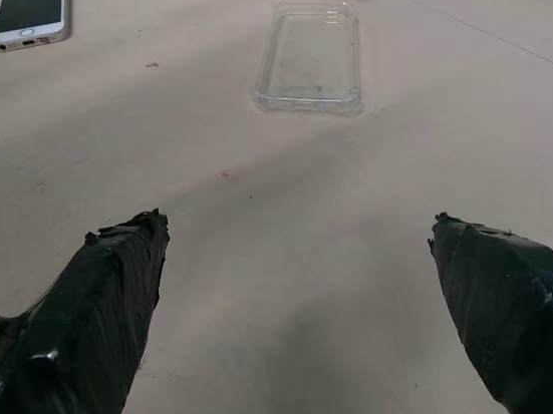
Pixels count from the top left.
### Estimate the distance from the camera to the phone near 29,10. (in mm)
308

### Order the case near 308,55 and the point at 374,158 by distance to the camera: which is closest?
point at 374,158

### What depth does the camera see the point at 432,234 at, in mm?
160

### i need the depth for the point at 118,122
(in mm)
224

